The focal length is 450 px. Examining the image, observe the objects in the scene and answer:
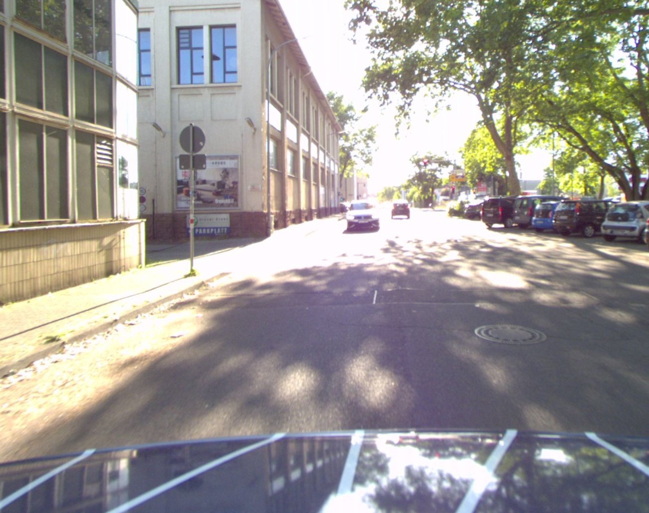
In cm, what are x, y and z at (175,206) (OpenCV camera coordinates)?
(-670, -239, 2114)

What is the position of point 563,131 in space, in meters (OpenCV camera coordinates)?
(22.33, -11.51, 38.95)

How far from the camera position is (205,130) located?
812 inches

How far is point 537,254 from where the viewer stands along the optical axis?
15.0m

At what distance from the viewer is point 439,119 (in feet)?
114

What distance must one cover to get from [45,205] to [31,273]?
46.6 inches

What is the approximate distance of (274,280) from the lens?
1056cm

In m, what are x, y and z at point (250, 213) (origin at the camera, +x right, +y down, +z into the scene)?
(-3.24, -2.02, 20.64)

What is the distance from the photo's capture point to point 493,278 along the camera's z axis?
10.2 meters

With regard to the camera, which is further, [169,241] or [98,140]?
[169,241]

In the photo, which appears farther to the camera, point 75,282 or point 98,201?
point 98,201

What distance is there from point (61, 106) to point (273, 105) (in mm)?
15475

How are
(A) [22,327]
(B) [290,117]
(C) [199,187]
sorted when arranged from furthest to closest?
(B) [290,117]
(C) [199,187]
(A) [22,327]

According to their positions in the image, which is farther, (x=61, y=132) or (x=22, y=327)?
(x=61, y=132)

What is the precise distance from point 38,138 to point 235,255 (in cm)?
844

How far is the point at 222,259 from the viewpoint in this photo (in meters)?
14.4

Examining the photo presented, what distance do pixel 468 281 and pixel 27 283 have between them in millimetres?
8175

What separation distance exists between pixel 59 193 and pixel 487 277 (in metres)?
8.96

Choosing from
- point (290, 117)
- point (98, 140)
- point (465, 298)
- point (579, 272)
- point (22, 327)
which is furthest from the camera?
point (290, 117)

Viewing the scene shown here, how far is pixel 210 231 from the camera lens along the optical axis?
21072 mm

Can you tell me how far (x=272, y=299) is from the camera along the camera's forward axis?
8.34 metres

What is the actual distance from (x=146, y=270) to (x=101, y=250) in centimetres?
232

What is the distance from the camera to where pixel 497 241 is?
759 inches
